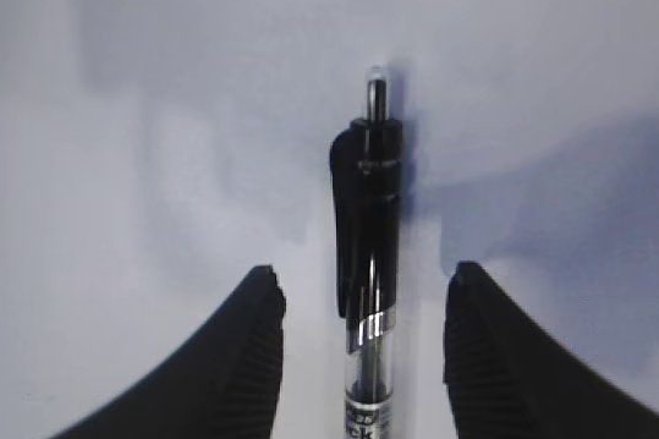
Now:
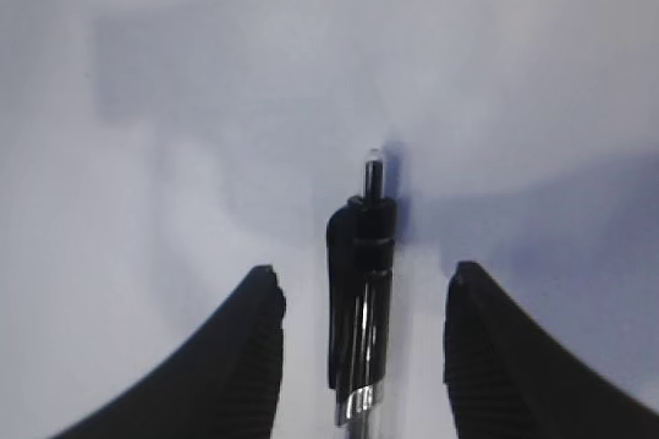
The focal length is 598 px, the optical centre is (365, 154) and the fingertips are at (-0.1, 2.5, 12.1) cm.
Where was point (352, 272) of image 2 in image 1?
[358, 198]
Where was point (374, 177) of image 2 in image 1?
[378, 98]
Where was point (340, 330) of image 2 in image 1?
[348, 259]
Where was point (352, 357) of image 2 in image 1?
[362, 285]
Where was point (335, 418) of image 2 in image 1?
[347, 346]
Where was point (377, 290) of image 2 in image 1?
[384, 217]
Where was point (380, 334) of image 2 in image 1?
[389, 260]
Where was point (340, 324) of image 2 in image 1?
[348, 252]
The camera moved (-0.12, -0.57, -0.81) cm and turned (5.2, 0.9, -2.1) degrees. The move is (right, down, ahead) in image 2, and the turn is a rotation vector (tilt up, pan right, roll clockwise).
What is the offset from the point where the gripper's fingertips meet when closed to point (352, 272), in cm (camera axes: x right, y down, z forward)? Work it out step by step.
Same point in image 1: (358, 198)
Lens distortion: small
Corrected for the turn = (358, 198) rotated by (-5.2, -0.9, 2.1) degrees = (346, 253)
Shift in y = 253 - 272 = -19 px
Pixels from centre = 253 - 154 = 99 px
Depth = (focal length * move down - pixels from centre * move ahead) / shift = (598 * (-0.57) - 99 * (-0.81)) / (-19) = (-340.86 - (-80.19)) / (-19) = -260.67 / (-19) = 13.7 cm
Right of the camera = (x - centre x) * depth / focal length = (352 - 365) * 13.7 / 598 = -0.3 cm
Down from the camera = (y - centre y) * depth / focal length = (272 - 154) * 13.7 / 598 = 2.7 cm
Offset = (right, down, depth) - fingertips = (-0.3, 2.7, 13.7) - (-0.1, 2.5, 12.1) = (-0.2, 0.2, 1.6) cm
Between the fingers? maybe
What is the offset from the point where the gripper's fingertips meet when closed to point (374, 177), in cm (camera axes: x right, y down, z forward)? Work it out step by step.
Same point in image 1: (378, 98)
Lens distortion: small
Corrected for the turn = (378, 98) rotated by (-5.2, -0.9, 2.1) degrees = (370, 153)
Shift in y = 153 - 177 = -24 px
Pixels from centre = 153 - 154 = -1 px
Depth = (focal length * move down - pixels from centre * move ahead) / shift = (598 * (-0.57) - (-1) * (-0.81)) / (-24) = (-340.86 - 0.81) / (-24) = -341.67 / (-24) = 14.2 cm
Right of the camera = (x - centre x) * depth / focal length = (374 - 365) * 14.2 / 598 = 0.2 cm
Down from the camera = (y - centre y) * depth / focal length = (177 - 154) * 14.2 / 598 = 0.5 cm
Offset = (right, down, depth) - fingertips = (0.2, 0.5, 14.2) - (-0.1, 2.5, 12.1) = (0.3, -2.0, 2.1) cm
Between the fingers? no
